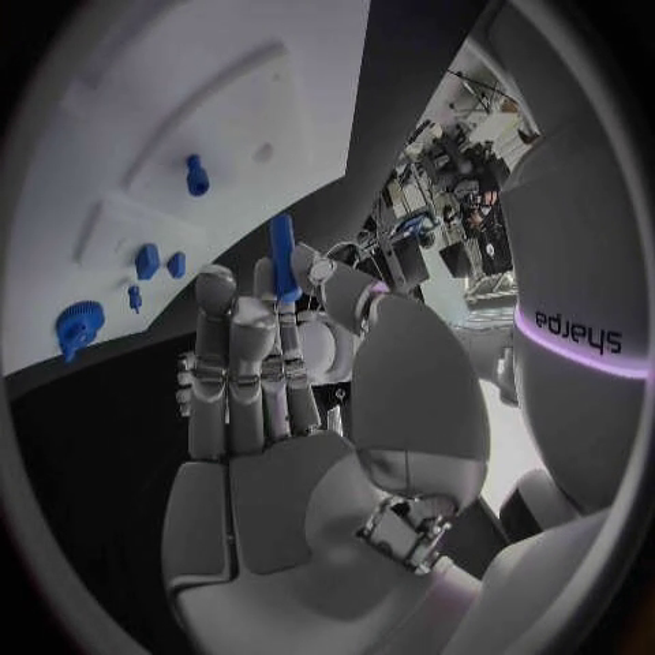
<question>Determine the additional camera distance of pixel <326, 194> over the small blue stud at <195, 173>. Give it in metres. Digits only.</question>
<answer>0.16</answer>
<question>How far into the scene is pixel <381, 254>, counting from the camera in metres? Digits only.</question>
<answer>1.21</answer>
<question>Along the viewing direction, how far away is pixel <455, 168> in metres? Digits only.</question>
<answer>1.46</answer>
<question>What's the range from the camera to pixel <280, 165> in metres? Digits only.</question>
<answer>0.14</answer>
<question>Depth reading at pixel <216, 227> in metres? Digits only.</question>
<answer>0.16</answer>
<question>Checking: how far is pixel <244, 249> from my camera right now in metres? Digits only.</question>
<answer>0.25</answer>
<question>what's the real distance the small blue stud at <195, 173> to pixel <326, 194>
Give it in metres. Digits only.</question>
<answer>0.19</answer>
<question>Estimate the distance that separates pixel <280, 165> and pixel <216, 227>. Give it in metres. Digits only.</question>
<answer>0.08</answer>
